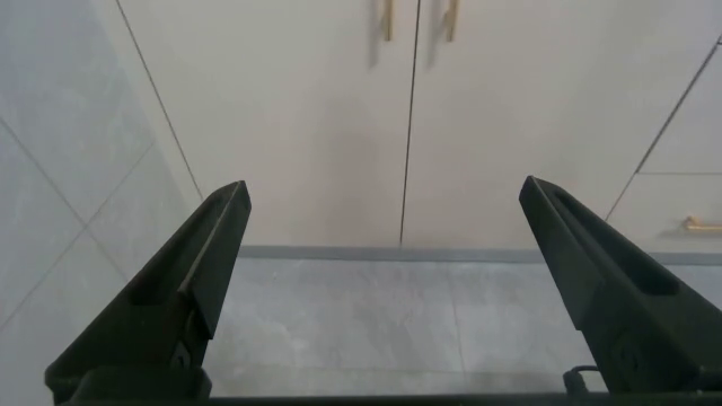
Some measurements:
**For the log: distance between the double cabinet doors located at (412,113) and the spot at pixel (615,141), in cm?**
31.8 cm.

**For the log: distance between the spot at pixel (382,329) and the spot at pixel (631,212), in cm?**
50.7 cm.

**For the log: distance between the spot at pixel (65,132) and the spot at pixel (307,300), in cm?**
51.1 cm.

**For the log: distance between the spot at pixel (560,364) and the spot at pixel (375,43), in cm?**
64.1 cm.

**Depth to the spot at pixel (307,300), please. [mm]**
786 mm.

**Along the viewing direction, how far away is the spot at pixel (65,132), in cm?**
43.2 cm.

